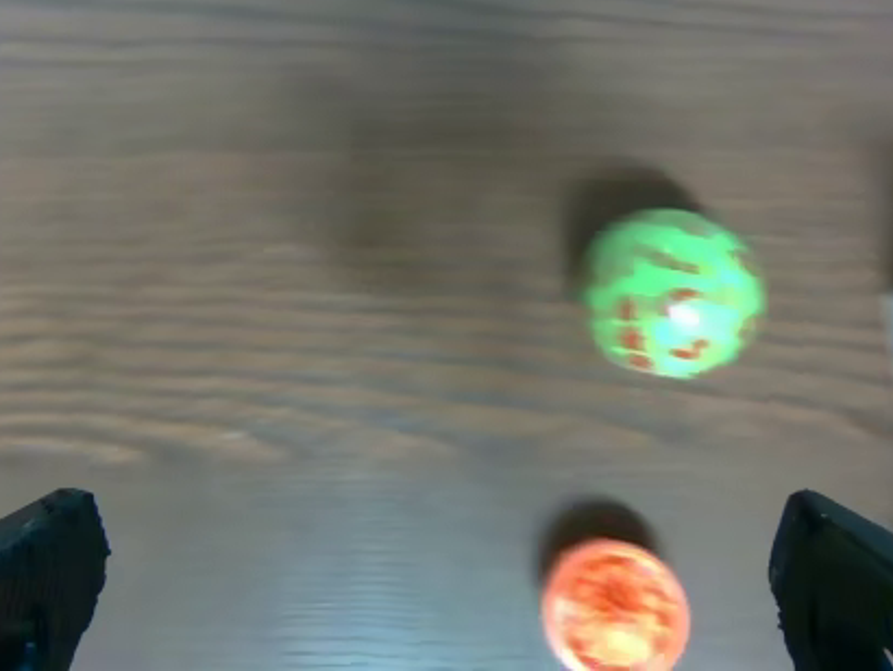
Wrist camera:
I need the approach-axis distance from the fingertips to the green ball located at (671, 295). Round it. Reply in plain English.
The gripper's remaining advance to be level with the green ball located at (671, 295) is 6 in.
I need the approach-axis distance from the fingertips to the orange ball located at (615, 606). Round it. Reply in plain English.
The gripper's remaining advance to be level with the orange ball located at (615, 606) is 4 in.
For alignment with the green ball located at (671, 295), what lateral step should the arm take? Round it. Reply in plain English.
To line the gripper up with the green ball located at (671, 295), it needs to move 3 in to the right.
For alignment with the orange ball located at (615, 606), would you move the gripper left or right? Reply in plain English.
Aligning the TCP with the orange ball located at (615, 606) requires a shift to the right.
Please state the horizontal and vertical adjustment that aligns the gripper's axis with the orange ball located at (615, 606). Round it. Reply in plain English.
Aligning the claw with the orange ball located at (615, 606) in the tool frame takes 3 in to the right and 6 in down.
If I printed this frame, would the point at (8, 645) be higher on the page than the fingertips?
No.
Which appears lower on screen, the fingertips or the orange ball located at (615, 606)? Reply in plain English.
In the image, the orange ball located at (615, 606) appears lower than the fingertips.
